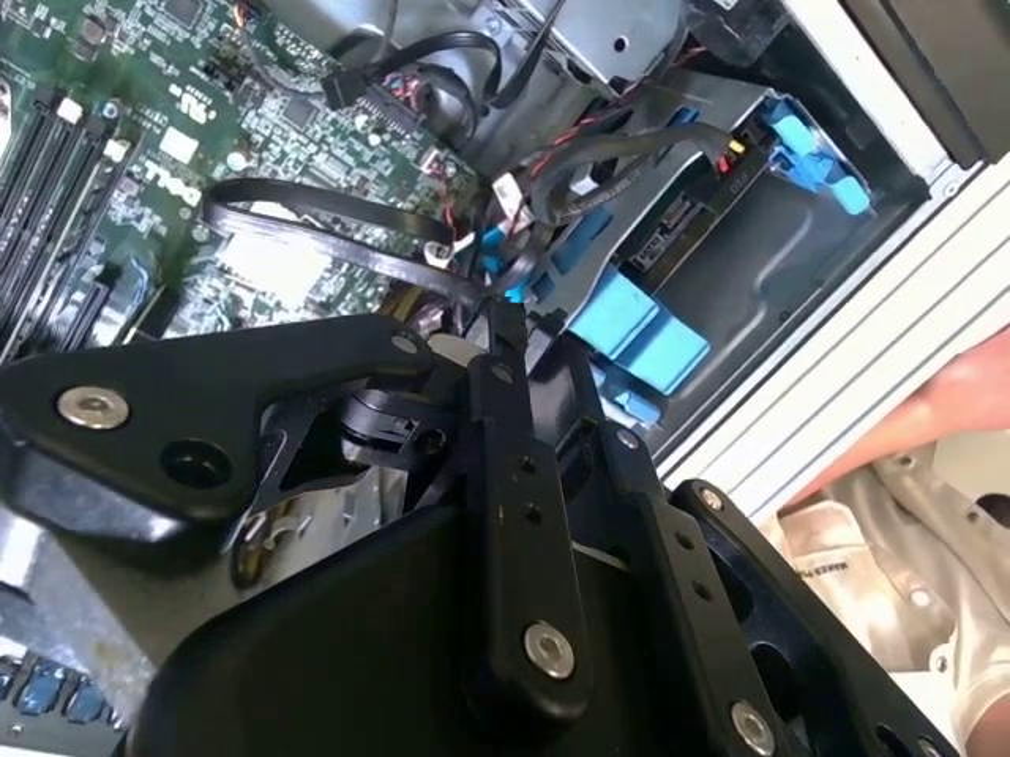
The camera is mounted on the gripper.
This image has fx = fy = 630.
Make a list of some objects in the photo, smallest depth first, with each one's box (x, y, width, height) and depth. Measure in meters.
blue plastic latch: [767, 101, 50, 55], 0.192 m
blue plastic latch: [829, 175, 42, 41], 0.205 m
blue plastic latch: [570, 267, 90, 93], 0.219 m
blue plastic latch: [617, 309, 93, 87], 0.231 m
black flat cable: [322, 0, 243, 109], 0.268 m
green circuit board: [0, 0, 477, 334], 0.277 m
black memory slot: [16, 145, 123, 211], 0.295 m
black memory slot: [57, 263, 65, 89], 0.316 m

